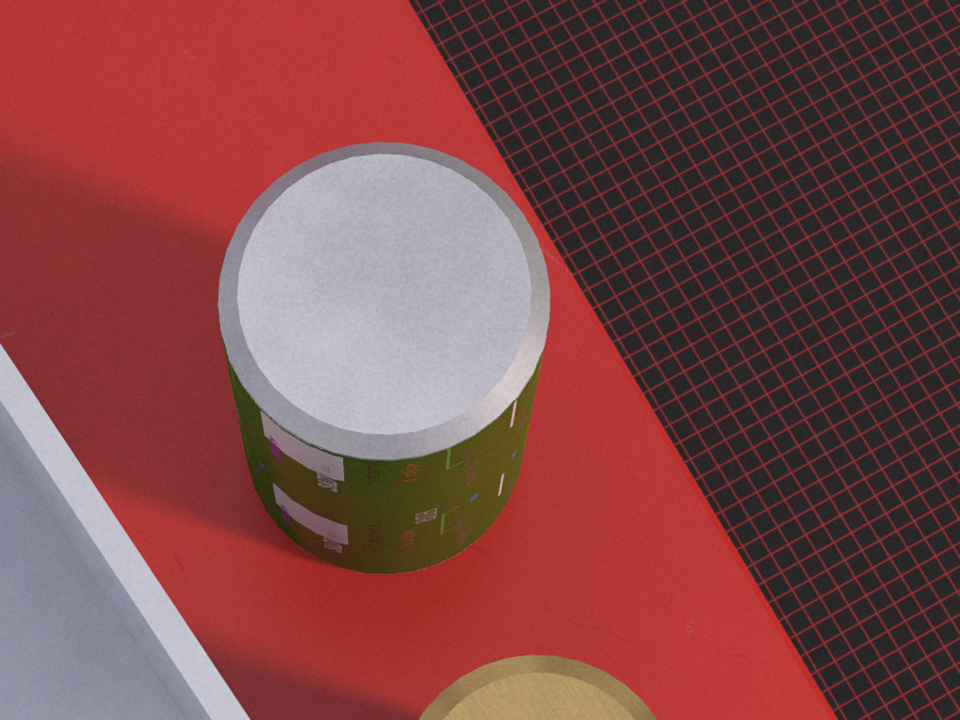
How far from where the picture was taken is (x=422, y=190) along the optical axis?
1.817 feet

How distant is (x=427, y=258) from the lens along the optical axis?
550 mm

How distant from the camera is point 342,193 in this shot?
553 mm

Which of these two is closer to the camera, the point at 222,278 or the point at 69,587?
the point at 222,278

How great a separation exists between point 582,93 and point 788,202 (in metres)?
0.138

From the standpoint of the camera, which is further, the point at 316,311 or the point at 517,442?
the point at 517,442

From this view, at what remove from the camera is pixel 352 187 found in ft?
1.816

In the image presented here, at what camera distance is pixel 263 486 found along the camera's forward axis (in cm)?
62.6

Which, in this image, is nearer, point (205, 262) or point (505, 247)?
point (505, 247)

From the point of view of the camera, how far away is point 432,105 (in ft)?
2.261

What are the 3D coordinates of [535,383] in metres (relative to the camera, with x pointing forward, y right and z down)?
(0.574, 0.012, 0.005)

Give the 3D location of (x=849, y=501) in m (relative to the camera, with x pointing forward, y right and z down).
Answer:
(1.588, 0.211, 0.081)

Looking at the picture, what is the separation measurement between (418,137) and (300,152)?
0.096ft

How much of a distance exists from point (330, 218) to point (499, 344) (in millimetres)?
42

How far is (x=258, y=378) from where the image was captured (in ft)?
1.783

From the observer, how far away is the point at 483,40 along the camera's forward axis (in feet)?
5.438

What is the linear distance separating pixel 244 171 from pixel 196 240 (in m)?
0.021
